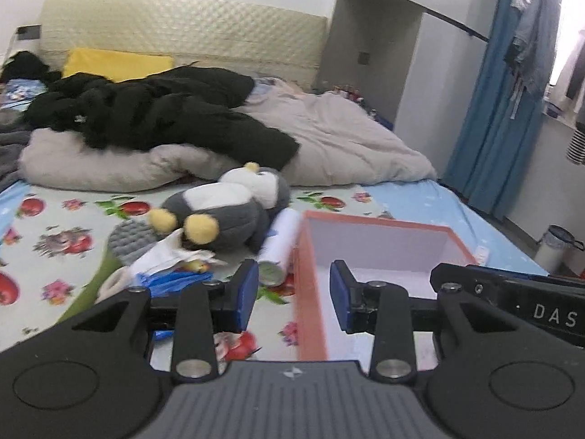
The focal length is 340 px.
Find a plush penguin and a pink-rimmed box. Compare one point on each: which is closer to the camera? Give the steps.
Plush penguin: pixel (226, 214), depth ≈ 56.8 cm
Pink-rimmed box: pixel (392, 251), depth ≈ 64.0 cm
Depths: 56.8 < 64.0
Closer to the camera: plush penguin
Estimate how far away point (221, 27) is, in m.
1.837
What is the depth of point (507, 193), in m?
2.143
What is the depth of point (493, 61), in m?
2.094
